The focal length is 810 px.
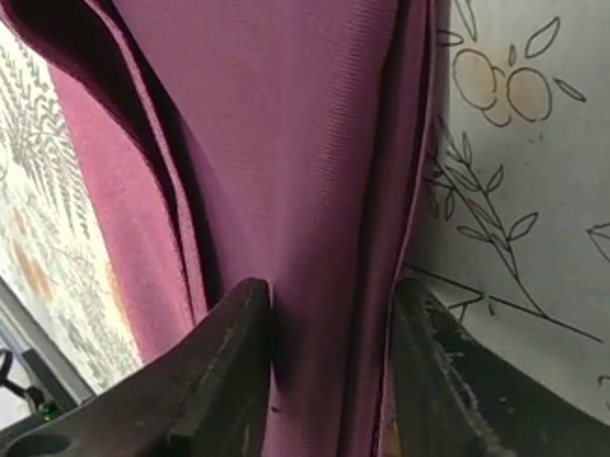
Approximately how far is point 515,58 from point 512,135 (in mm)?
12

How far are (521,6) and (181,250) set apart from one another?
14.1 cm

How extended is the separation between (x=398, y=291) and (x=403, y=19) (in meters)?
0.04

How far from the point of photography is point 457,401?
0.287 ft

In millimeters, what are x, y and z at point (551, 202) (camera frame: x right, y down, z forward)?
(36, -4, 117)

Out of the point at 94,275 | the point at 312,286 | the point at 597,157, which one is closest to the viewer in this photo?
the point at 597,157

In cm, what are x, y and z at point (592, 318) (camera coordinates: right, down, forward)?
(4.3, 1.3, 12.0)

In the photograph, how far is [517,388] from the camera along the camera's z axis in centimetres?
9.1

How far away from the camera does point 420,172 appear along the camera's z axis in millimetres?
137

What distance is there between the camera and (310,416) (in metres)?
0.17

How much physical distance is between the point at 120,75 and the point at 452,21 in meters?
0.11

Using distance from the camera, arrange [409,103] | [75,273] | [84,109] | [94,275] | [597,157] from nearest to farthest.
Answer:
[597,157]
[409,103]
[84,109]
[94,275]
[75,273]

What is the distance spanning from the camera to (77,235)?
0.38 meters

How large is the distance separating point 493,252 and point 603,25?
1.80 inches

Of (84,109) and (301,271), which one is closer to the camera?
(301,271)

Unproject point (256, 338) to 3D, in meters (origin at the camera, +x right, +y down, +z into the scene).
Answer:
(-0.007, 0.017, 0.124)

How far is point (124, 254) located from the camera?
276mm

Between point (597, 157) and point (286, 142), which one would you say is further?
point (286, 142)

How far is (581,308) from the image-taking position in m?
0.12

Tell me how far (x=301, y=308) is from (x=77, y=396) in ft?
1.37

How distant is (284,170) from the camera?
0.15m

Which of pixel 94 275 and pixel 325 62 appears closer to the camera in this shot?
pixel 325 62

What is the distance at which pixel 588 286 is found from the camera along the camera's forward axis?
4.63 inches
